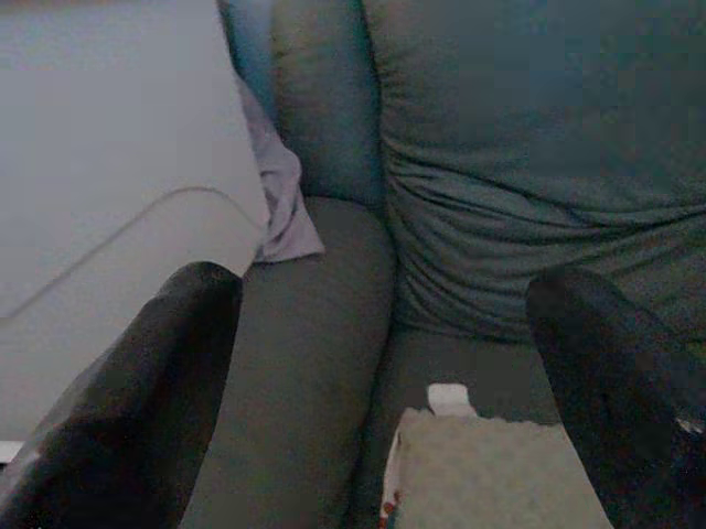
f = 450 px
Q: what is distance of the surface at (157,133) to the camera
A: 328 millimeters
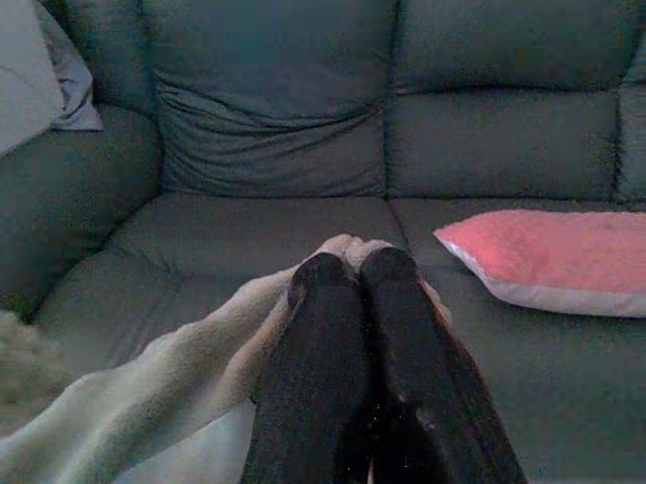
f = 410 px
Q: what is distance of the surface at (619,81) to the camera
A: 871 millimeters
